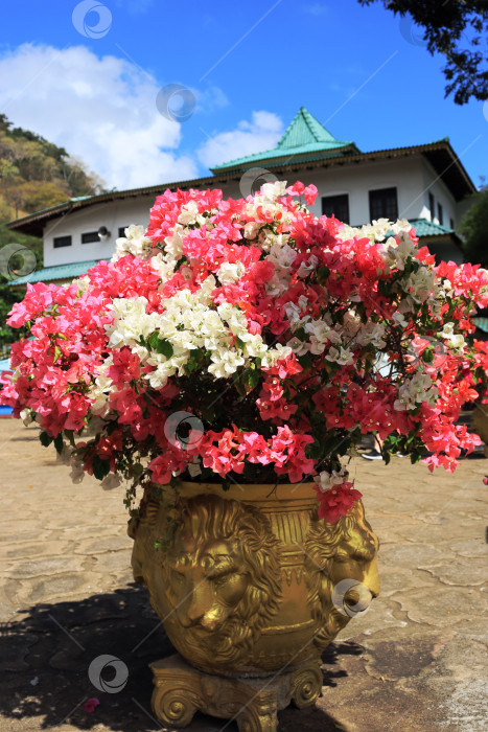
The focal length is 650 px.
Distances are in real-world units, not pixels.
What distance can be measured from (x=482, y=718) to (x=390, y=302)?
5.22ft

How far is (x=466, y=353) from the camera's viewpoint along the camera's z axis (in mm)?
2477

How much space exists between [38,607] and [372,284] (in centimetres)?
265

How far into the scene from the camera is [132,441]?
2.45m

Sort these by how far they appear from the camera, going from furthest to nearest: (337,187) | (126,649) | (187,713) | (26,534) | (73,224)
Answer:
1. (73,224)
2. (337,187)
3. (26,534)
4. (126,649)
5. (187,713)

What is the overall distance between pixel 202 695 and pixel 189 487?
79cm

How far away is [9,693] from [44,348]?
1.44 m

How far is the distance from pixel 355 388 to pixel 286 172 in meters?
18.5

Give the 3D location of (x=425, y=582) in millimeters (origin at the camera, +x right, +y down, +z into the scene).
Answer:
(1109, 1323, 3949)

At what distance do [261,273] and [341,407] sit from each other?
0.51m

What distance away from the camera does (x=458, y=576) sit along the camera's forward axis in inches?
159

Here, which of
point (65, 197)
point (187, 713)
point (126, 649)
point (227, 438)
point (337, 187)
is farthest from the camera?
point (65, 197)

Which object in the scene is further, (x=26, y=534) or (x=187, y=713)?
(x=26, y=534)

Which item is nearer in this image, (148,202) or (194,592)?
(194,592)

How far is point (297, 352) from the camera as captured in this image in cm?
204

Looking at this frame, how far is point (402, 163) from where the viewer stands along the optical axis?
1886 cm

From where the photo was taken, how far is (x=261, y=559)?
2205 mm

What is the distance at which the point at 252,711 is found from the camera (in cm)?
228

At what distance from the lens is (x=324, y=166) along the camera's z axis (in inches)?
767

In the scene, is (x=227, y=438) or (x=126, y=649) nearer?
(x=227, y=438)

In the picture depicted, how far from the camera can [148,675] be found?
9.14ft

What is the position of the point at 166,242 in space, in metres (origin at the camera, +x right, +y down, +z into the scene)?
(-0.29, -0.46, 2.42)

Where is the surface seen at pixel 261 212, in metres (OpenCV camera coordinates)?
(0.06, -0.56, 2.36)
